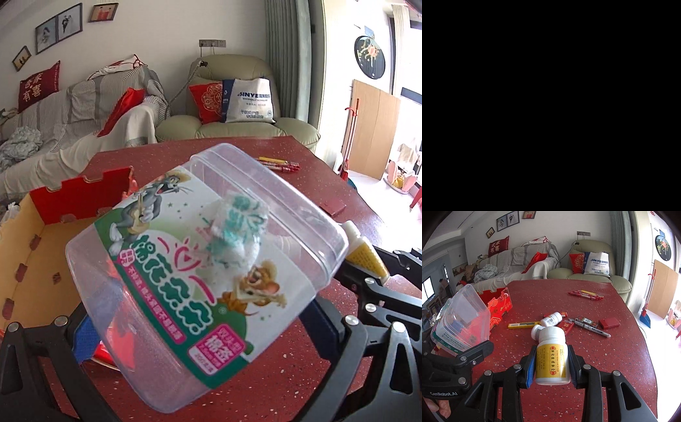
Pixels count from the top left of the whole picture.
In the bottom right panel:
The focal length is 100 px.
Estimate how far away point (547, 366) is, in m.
0.084
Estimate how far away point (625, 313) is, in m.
0.313
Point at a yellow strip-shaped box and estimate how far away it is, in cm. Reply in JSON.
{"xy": [523, 325], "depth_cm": 29.0}
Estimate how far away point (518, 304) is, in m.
0.409
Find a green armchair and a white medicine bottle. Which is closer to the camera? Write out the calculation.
Green armchair: at (591, 245), depth ≈ 113.6 cm
White medicine bottle: at (552, 357), depth ≈ 8.9 cm
Comparison: 8.9 < 113.6
Answer: white medicine bottle
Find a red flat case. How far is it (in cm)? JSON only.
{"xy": [608, 323], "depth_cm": 26.7}
